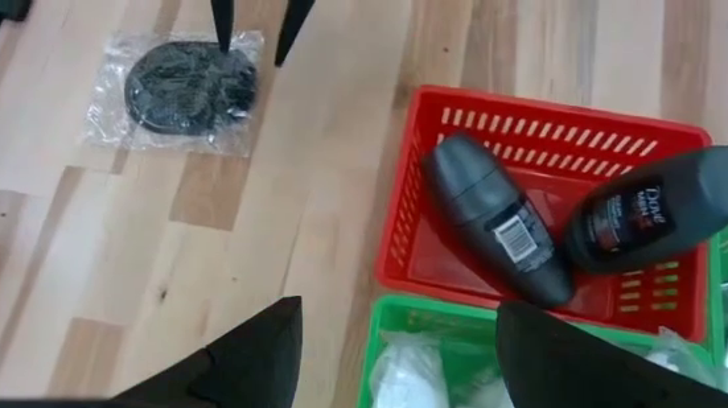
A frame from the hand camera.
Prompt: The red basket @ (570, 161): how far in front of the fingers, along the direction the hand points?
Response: The red basket @ (570, 161) is 16.2 cm ahead.

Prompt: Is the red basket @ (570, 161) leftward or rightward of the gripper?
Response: I'd say right.

